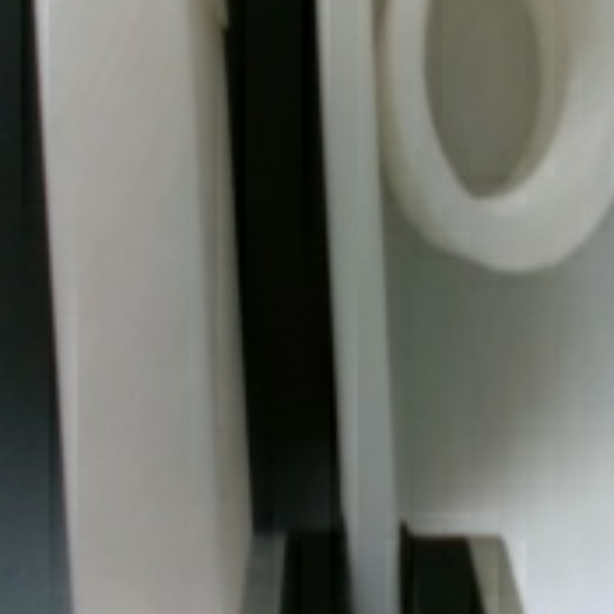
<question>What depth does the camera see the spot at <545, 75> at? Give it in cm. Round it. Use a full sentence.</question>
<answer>The distance between the camera and the spot at <545, 75> comes out to 9cm.</answer>
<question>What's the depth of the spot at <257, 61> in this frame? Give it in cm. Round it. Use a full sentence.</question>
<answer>The spot at <257, 61> sits 8cm from the camera.</answer>
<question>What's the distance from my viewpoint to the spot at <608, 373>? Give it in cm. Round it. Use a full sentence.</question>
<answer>The range from the camera to the spot at <608, 373> is 9cm.</answer>
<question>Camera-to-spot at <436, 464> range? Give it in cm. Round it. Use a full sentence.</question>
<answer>From the viewpoint of this photo, the spot at <436, 464> is 8cm away.</answer>
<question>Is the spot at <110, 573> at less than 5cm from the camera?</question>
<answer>no</answer>
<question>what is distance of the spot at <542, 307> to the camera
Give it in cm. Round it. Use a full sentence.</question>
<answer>The range from the camera to the spot at <542, 307> is 9cm.</answer>
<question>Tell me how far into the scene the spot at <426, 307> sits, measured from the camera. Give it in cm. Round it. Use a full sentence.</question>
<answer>The camera is separated from the spot at <426, 307> by 9cm.</answer>
